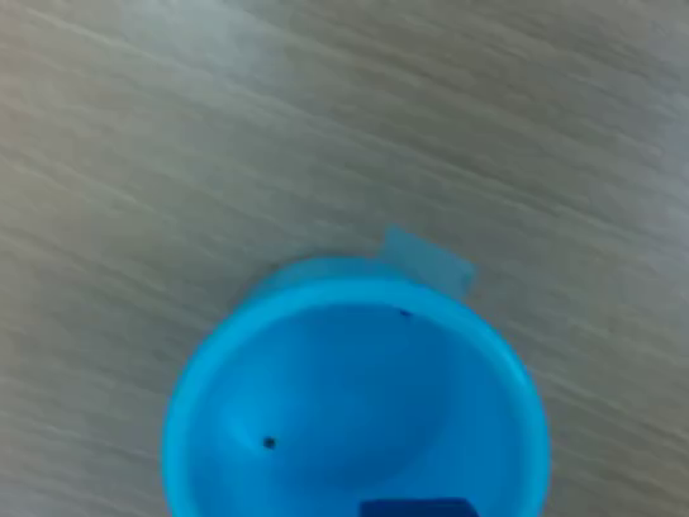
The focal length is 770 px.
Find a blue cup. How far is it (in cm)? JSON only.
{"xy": [352, 385], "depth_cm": 26.6}
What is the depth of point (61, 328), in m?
0.27
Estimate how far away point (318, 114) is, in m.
0.25
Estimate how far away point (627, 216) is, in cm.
25.9
